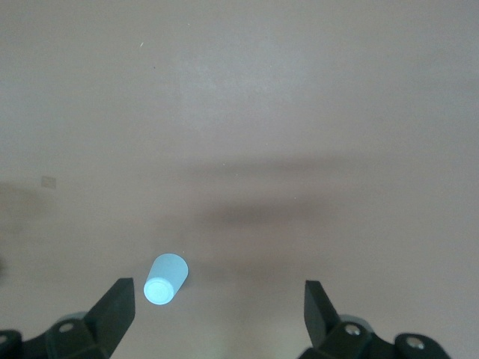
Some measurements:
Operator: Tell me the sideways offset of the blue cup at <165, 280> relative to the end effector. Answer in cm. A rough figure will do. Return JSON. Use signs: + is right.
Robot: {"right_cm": -12}
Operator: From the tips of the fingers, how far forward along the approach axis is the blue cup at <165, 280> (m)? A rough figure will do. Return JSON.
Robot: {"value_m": 0.35}
